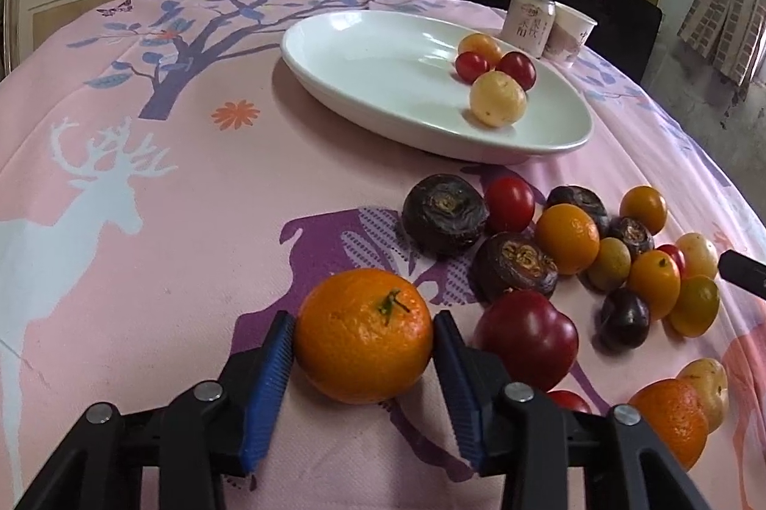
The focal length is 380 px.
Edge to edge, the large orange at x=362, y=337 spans 4.3 cm.
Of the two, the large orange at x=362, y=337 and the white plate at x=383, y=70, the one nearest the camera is the large orange.
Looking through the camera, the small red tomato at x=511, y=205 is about 18.1 cm away.
